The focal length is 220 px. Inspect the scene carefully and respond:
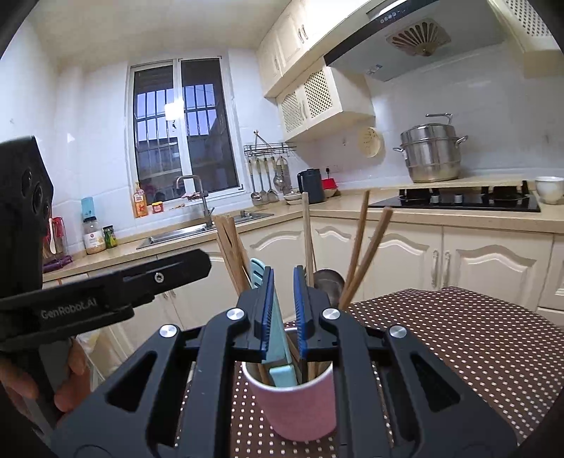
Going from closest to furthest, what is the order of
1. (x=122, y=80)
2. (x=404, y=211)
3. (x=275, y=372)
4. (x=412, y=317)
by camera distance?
1. (x=275, y=372)
2. (x=412, y=317)
3. (x=404, y=211)
4. (x=122, y=80)

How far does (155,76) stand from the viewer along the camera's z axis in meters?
1.37

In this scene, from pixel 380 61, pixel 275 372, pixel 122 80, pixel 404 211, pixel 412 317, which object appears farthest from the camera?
pixel 122 80

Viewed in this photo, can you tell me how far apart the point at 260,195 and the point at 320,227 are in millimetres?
697

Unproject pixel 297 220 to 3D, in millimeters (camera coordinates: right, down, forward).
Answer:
(80, 17, 1252)

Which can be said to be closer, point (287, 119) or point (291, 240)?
point (291, 240)

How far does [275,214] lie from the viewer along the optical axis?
51.29 inches

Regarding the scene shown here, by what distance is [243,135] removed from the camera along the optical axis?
166.1cm

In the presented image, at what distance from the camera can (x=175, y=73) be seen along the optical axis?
142.8 centimetres

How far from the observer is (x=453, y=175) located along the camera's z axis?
2.263ft

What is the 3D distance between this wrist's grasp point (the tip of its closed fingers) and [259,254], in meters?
1.04

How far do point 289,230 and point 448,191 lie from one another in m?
0.85

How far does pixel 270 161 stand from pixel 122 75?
1561 millimetres

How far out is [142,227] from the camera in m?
1.35

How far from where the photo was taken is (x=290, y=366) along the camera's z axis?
0.511 ft

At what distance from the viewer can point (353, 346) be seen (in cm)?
6.3

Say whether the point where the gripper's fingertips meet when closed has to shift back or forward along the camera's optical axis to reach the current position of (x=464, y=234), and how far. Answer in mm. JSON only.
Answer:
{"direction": "forward", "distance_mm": 359}

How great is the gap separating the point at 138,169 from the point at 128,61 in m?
1.05

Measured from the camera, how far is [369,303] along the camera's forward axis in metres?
0.37

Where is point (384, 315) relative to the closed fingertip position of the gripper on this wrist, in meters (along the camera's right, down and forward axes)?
(0.174, 0.133, 0.191)

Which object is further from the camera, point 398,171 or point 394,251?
point 398,171

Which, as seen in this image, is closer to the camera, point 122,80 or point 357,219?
point 357,219

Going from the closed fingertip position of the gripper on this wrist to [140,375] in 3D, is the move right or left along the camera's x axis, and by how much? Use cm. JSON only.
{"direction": "left", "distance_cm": 4.9}

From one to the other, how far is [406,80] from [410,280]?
113.4cm

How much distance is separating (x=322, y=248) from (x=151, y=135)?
153.7 cm

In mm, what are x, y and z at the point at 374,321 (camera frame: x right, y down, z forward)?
(153, 175, 312)

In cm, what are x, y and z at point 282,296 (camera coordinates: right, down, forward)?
(-0.5, 46.9, 122.8)
